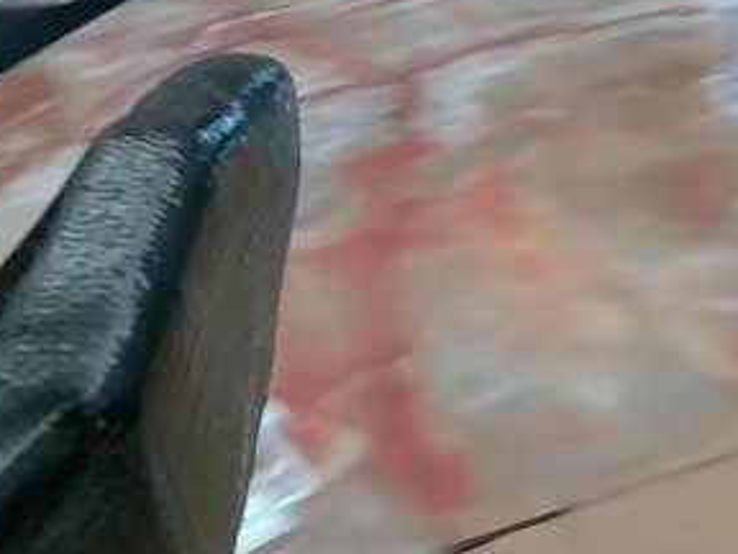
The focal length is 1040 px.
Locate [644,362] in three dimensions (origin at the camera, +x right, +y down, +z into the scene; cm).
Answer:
(9.3, 2.9, 35.5)

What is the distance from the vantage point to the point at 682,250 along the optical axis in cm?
41.2

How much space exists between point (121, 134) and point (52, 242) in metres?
0.012

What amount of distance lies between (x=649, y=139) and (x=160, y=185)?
18.29 inches

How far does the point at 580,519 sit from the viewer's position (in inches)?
10.96

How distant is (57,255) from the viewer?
65mm

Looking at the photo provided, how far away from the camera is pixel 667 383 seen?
0.344 meters

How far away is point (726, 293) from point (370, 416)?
0.453 feet

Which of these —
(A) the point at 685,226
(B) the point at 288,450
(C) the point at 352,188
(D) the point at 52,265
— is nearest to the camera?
(D) the point at 52,265

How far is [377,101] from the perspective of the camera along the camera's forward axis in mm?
610

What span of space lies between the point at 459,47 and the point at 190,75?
60.6cm

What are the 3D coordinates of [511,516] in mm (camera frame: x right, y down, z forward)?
(41, 68, 308)

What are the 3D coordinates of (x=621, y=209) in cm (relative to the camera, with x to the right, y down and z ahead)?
(10.9, -3.0, 45.0)

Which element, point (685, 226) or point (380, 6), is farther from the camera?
point (380, 6)

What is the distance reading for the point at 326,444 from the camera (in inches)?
13.84

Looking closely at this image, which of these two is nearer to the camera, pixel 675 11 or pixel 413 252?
pixel 413 252

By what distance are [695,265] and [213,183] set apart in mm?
357

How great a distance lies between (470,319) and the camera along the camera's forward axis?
0.398m

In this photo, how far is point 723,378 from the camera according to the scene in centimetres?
34.1

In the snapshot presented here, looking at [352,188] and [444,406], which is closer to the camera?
[444,406]

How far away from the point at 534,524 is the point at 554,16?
0.495 meters

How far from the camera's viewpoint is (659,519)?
27.0cm

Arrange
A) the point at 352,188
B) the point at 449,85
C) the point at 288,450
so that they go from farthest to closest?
the point at 449,85 → the point at 352,188 → the point at 288,450
